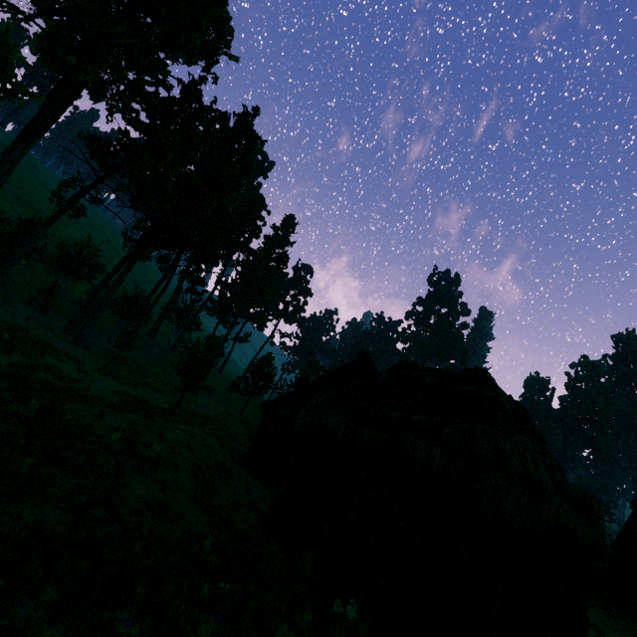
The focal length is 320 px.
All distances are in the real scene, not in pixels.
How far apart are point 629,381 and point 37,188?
455ft

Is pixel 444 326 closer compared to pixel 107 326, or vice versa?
pixel 107 326

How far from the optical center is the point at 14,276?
3912cm

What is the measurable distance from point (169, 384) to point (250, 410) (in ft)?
54.8

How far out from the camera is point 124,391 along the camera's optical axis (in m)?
16.3

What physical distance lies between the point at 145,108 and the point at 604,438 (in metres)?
97.2

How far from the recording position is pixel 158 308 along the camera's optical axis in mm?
73562

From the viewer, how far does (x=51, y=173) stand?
79.8 m

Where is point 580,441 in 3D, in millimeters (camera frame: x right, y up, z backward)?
(58464, -27402, -71000)

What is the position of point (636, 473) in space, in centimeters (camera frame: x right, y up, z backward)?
(7002, -3408, -7012)

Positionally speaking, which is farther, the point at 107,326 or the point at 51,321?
the point at 107,326

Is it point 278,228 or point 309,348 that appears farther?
point 309,348

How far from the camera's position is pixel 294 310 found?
68562 millimetres

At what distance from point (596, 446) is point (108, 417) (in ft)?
305

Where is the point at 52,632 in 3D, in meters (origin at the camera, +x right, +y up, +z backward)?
(-2.51, -2.97, -3.01)

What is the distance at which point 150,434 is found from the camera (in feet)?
36.2

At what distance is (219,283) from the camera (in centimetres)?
5175

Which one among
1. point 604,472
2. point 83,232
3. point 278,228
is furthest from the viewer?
point 604,472

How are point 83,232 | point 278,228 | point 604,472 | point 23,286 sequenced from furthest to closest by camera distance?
1. point 604,472
2. point 83,232
3. point 278,228
4. point 23,286

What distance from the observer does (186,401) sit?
105ft

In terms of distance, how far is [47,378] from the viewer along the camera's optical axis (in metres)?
12.5

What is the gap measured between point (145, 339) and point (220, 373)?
14.9 meters

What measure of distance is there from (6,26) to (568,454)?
10591 cm
